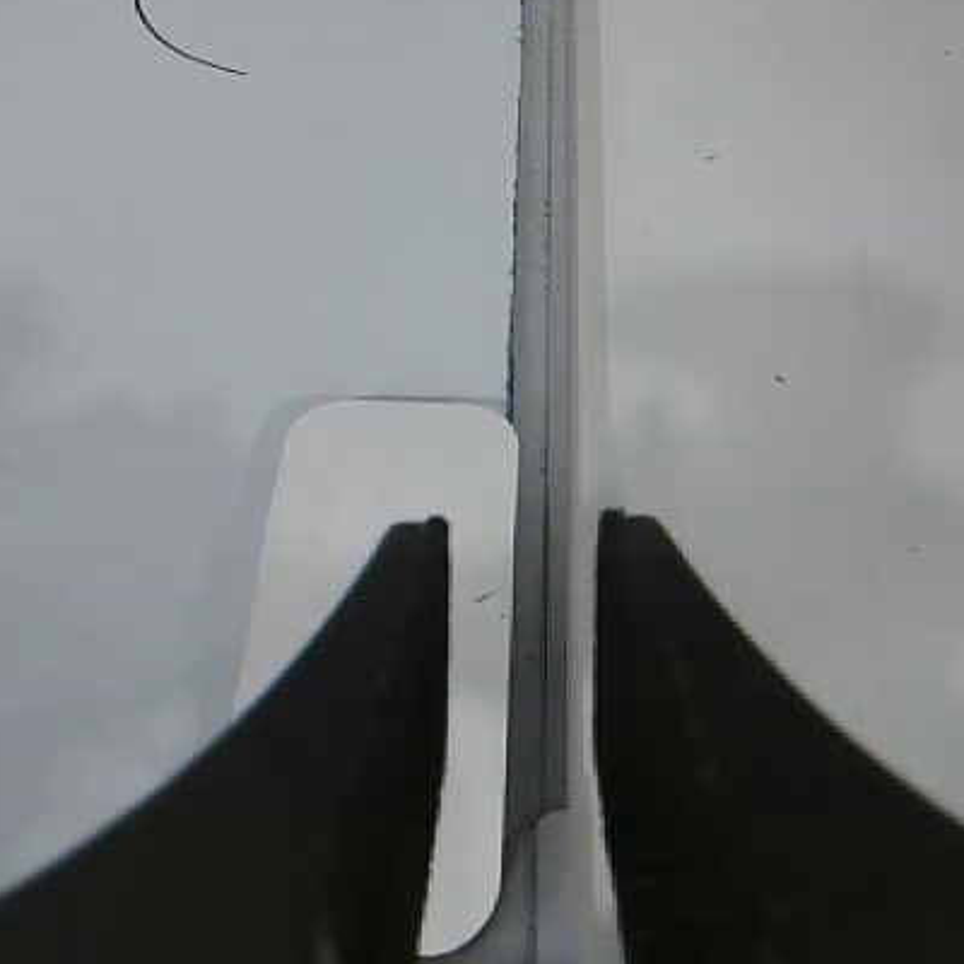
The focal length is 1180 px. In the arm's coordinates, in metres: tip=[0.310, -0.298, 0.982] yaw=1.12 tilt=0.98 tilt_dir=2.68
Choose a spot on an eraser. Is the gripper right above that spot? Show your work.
Eraser: at (381, 475)
Going straight down, the gripper lands at: (491, 851)
Offset right in the picture ≈ -0.028 m
Offset up in the picture ≈ 0.092 m
Picture right, in the arm's axes = (cos(yaw), sin(yaw)) = (cos(1.12), sin(1.12)) = (0.436, 0.900)
Picture up, in the arm's axes = (-sin(yaw), cos(yaw)) = (-0.900, 0.436)
Move = offset right × picture right + offset up × picture up = -0.028 × (0.436, 0.900) + 0.092 × (-0.900, 0.436) = (-0.095, 0.015) m
New position = tip + move = (0.310, -0.298) + (-0.095, 0.015) = (0.215, -0.283) m
Distance to move = √((-0.095)² + 0.015²) = 0.096 m
Lined up (within 0.02 m)? 0.096 ≥ 0.02, so no
